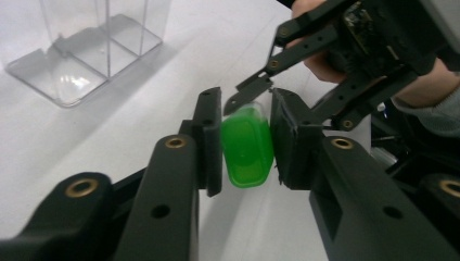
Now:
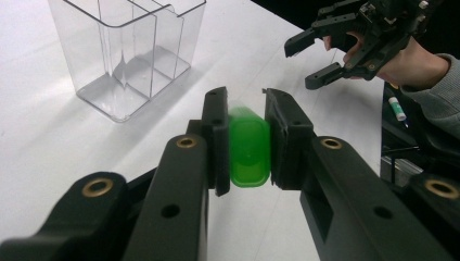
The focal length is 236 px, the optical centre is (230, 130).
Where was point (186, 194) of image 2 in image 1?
on the gripper
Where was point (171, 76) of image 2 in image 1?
[137, 52]
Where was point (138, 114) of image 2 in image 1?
[93, 98]
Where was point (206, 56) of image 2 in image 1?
[182, 30]
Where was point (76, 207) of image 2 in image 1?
on the gripper
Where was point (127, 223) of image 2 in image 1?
on the gripper
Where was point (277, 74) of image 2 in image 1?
[262, 56]
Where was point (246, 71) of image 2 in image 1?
[228, 51]
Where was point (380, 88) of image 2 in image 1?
hidden
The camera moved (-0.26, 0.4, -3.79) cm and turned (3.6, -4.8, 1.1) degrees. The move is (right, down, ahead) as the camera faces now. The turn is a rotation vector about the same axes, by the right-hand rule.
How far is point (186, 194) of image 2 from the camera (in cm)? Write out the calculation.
In image 1: it moves with the camera, so can't triangulate
Estimated depth ≈ 5.9 cm
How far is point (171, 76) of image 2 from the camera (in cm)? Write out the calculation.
In image 1: (137, 52)
Lens distortion: small
With the camera's turn undone = (137, 52) rotated by (-3.6, 4.8, -1.1) degrees = (159, 72)
Shift in x = 159 - 171 = -12 px
Pixels from centre = 159 - 230 = -71 px
Depth = (focal length × move right - pixels from centre × move ahead) / shift = (236 × (-0.26) - (-71) × (-3.79)) / (-12) = (-61.36 - 269.09) / (-12) = -330.45 / (-12) = 27.5 cm
